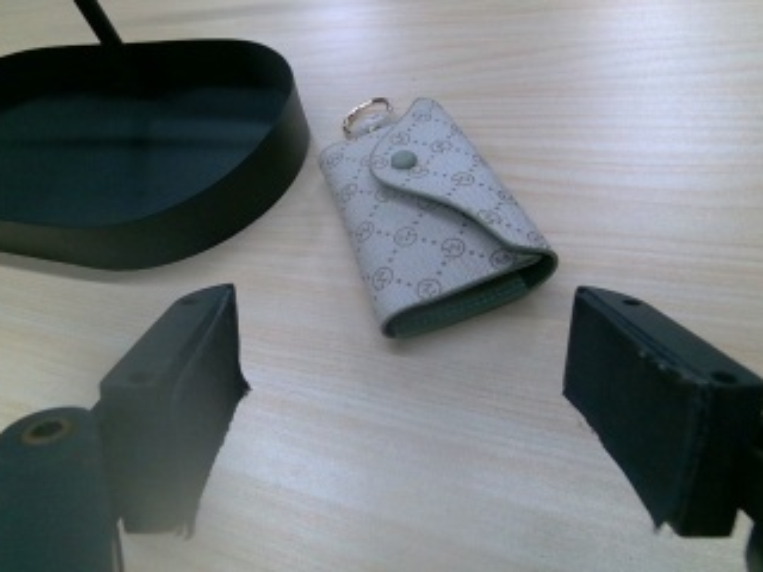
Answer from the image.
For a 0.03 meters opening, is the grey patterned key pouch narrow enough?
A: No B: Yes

A

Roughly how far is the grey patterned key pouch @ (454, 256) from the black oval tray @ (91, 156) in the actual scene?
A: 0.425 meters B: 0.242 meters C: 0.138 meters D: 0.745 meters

B

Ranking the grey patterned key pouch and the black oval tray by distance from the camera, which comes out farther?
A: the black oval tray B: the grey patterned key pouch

A

